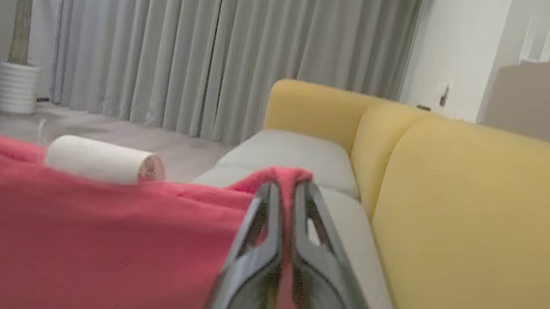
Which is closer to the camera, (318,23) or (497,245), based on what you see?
(497,245)

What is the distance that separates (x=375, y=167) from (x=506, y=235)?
1.01 metres

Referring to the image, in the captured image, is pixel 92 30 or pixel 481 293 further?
pixel 92 30

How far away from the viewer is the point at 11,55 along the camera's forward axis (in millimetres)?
2983

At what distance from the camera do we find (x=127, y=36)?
3.57 metres

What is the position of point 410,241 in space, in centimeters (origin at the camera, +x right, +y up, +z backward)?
(28.4, -18.3, -86.5)

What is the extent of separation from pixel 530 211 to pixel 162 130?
334.7 cm

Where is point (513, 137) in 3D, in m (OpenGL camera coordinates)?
(0.435, 0.031, -0.751)

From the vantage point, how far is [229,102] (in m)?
3.56

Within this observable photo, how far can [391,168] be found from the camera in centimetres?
130.2

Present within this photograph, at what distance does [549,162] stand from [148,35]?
11.439 feet

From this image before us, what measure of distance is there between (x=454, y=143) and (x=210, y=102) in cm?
291.5

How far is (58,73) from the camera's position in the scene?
368.6 centimetres

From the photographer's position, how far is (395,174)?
122.6 centimetres

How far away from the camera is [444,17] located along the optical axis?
7.828ft

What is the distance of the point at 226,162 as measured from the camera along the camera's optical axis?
5.001 ft

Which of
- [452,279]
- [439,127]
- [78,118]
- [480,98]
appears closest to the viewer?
[452,279]

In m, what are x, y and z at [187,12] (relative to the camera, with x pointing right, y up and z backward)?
(-0.719, 1.177, -3.484)

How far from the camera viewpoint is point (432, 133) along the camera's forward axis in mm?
1032

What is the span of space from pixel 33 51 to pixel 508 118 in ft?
11.03

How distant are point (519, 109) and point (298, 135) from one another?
1.33 m

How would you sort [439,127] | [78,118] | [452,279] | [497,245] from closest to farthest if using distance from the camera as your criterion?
[497,245], [452,279], [439,127], [78,118]

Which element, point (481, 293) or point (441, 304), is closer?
point (481, 293)
